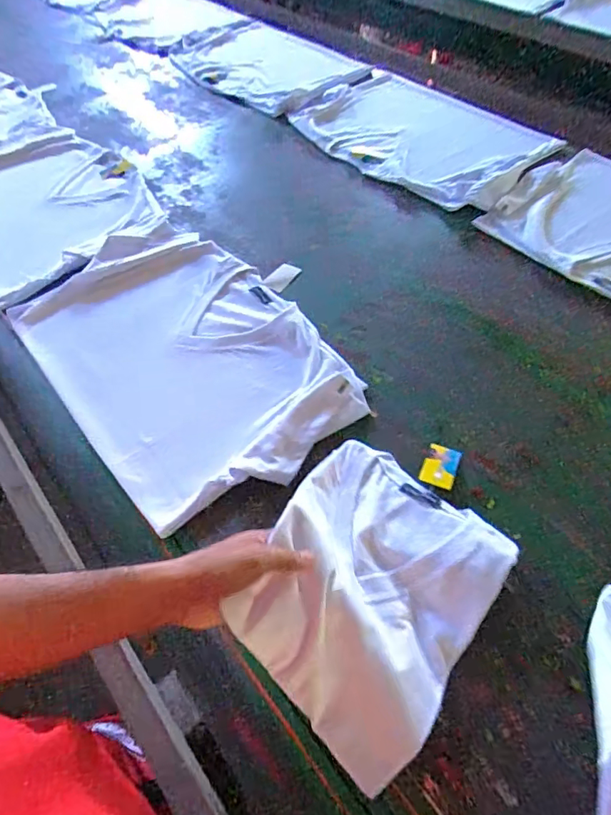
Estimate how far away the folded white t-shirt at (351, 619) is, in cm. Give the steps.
Opposite edges: (471, 509), (319, 740)
Physical size ≈ 28.4 cm
Apparent size = sqrt((471 - 319)^2 + (740 - 509)^2) = 277 px
Focal length ≈ 510 px
Distance from the camera = focal length * physical size / apparent size = 510 * 28.4 / 277 = 52.3 cm
